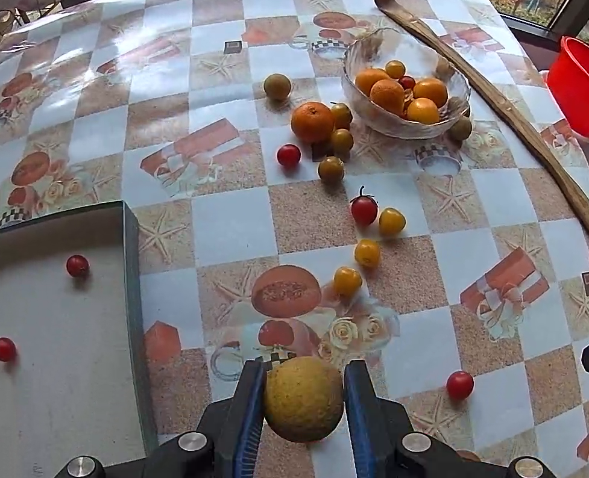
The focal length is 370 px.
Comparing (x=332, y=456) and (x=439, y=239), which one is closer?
(x=332, y=456)

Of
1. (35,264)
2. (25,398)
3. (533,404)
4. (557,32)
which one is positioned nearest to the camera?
(25,398)

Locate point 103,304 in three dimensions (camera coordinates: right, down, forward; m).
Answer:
(-0.155, 0.050, 0.270)

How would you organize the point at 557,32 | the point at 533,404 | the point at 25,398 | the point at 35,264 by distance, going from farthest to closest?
the point at 557,32 > the point at 35,264 > the point at 533,404 > the point at 25,398

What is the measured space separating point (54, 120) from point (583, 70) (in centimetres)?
130.9

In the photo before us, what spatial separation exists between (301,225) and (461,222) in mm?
146

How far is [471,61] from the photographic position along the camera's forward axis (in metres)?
0.402

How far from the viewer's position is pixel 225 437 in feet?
0.242

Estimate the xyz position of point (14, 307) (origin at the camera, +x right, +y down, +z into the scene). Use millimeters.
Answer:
(-254, 55, 262)

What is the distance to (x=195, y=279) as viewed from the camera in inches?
11.20

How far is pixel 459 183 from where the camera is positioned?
33.0 cm

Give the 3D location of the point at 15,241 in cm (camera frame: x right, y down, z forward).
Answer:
(-25.9, -0.5, 27.5)

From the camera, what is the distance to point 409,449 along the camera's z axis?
67 mm

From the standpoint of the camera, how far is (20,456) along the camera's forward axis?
0.696 feet

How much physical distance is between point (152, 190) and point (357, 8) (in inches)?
14.01

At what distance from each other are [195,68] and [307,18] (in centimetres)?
15.8

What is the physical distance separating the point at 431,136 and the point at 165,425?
0.338m

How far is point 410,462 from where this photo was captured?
6.5 cm

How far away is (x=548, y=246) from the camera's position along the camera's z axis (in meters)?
0.311

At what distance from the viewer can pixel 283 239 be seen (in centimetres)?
30.0

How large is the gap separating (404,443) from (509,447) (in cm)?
26.6

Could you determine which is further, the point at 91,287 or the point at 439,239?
the point at 439,239
